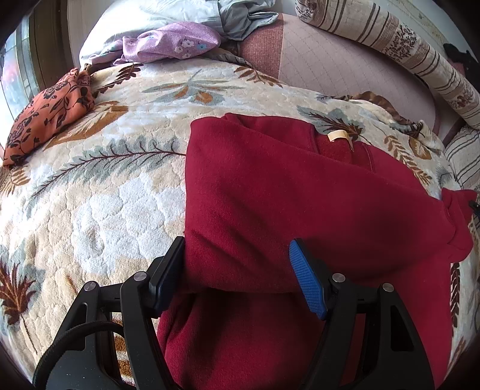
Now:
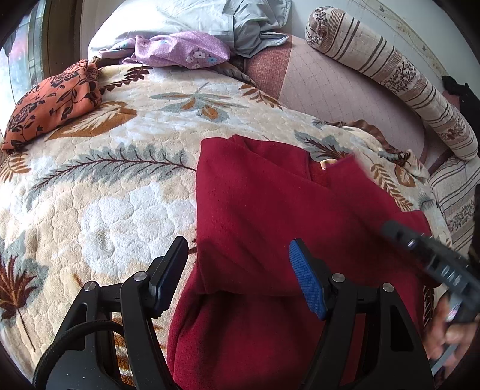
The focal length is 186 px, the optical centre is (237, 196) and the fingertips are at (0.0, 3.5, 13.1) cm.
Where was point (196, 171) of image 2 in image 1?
[186, 155]
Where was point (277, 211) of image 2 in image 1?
[280, 189]
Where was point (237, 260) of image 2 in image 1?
[231, 250]
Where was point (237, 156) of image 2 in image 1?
[229, 133]
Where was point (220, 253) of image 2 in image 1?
[208, 244]
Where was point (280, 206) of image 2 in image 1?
[283, 184]
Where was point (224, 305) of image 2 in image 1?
[218, 305]
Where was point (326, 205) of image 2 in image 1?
[338, 178]
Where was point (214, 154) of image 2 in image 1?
[203, 134]
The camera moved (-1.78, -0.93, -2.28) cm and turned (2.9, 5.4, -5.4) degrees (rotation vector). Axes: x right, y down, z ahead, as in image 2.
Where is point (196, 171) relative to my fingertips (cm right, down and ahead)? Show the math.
Match in image 1: (186, 155)
Lens distortion: small
Corrected for the turn = (186, 155) rotated by (-2.9, -5.4, 5.4) degrees = (171, 158)
Shift in x = 171 - 196 = -25 px
Pixels from centre = 171 - 237 = -66 px
Depth = (focal length × move right - pixels from centre × move ahead) / shift = (186 × (-1.78) - (-66) × (-2.28)) / (-25) = (-331.08 - 150.48) / (-25) = -481.56 / (-25) = 19.3 cm
Right of the camera = (x - centre x) × depth / focal length = (196 - 237) × 19.3 / 186 = -4.3 cm
Down from the camera = (y - centre y) × depth / focal length = (171 - 196) × 19.3 / 186 = -2.6 cm
Offset = (right, down, depth) - fingertips = (-4.3, -2.6, 19.3) - (0.0, 3.5, 13.1) = (-4.3, -6.1, 6.2) cm
Would closing now pinch that exact spot? no
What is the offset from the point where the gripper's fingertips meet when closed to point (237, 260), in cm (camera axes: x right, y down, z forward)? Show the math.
Match in image 1: (231, 250)
Lens distortion: small
Corrected for the turn = (231, 250) rotated by (-2.9, -5.4, 5.4) degrees = (207, 259)
Shift in x = 207 - 237 = -30 px
Pixels from centre = 207 - 237 = -30 px
Depth = (focal length × move right - pixels from centre × move ahead) / shift = (186 × (-1.78) - (-30) × (-2.28)) / (-30) = (-331.08 - 68.4) / (-30) = -399.48 / (-30) = 13.3 cm
Right of the camera ≈ 0.0 cm
Down from the camera ≈ 4.8 cm
Offset = (right, down, depth) - fingertips = (0.0, 4.8, 13.3) - (0.0, 3.5, 13.1) = (0.0, 1.3, 0.2) cm
Would closing now pinch that exact spot? maybe
